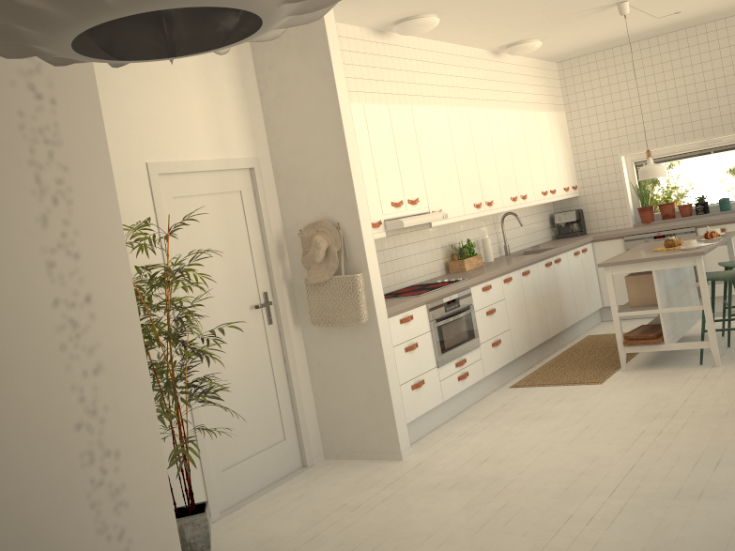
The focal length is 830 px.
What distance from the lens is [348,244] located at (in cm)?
522

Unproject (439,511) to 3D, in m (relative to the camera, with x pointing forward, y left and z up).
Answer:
(4.26, -0.36, -1.19)

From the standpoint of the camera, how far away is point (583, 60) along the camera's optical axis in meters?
9.18

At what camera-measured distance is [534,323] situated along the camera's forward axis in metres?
7.35

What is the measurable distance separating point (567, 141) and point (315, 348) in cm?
502

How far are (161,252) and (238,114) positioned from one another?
1.15m

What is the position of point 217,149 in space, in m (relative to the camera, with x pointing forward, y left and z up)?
(5.04, 0.92, 0.77)

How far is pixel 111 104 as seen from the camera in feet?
14.4

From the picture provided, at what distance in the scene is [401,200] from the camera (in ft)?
20.1

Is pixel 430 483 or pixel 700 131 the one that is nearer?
pixel 430 483

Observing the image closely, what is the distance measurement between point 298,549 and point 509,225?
512 cm

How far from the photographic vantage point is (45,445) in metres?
1.92

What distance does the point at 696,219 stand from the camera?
28.3ft

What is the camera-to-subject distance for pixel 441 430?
19.0 feet

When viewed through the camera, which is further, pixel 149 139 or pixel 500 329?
pixel 500 329

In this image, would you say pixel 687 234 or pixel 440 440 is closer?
pixel 440 440

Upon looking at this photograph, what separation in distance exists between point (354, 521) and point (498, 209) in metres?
3.93

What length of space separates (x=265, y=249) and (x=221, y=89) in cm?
104

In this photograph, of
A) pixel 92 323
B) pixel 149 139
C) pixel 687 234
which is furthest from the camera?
pixel 687 234

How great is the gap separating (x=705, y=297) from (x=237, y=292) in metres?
3.43

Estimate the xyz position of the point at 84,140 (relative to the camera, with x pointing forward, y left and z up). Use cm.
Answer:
(209, 72, 34)

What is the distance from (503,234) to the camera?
8193mm

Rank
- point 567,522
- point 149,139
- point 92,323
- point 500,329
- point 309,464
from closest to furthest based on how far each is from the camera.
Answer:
point 92,323
point 567,522
point 149,139
point 309,464
point 500,329
